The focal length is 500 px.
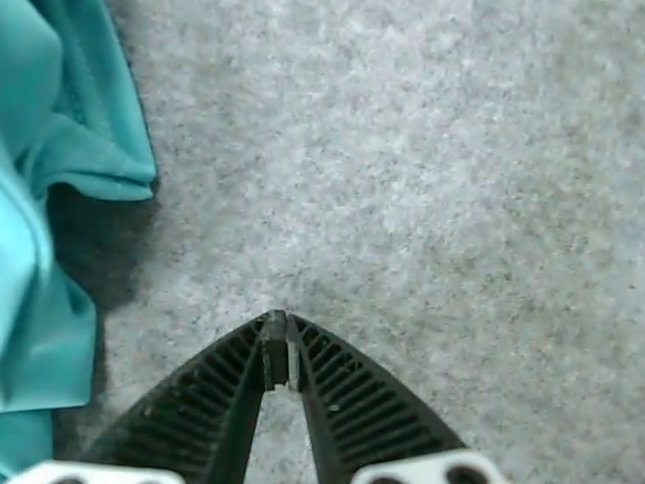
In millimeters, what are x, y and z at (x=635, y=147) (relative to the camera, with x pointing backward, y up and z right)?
(-139, 26, 85)

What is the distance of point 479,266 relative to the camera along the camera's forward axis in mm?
138

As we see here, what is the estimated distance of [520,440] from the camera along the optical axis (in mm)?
142

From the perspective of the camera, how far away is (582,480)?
14.3 centimetres

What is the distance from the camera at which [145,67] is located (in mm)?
130

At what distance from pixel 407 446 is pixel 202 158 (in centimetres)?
8.8

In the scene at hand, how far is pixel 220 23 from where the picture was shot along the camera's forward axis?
131 mm

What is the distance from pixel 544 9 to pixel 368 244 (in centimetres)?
7.9

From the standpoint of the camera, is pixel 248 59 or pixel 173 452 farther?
pixel 248 59

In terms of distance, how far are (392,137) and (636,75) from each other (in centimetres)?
6.9

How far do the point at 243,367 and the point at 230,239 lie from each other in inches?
1.60

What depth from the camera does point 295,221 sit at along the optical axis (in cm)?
13.5

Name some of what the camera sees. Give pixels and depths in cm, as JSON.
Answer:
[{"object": "teal shirt", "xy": [21, 200], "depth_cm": 7.6}, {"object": "bare grey table", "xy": [459, 179], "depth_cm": 13.6}]

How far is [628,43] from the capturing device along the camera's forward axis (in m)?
0.138

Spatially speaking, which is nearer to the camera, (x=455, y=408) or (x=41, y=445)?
(x=41, y=445)

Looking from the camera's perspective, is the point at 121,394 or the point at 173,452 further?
the point at 121,394

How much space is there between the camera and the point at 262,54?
0.132 metres

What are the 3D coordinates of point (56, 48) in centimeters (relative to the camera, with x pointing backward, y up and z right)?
(-9.3, 3.6, -5.0)
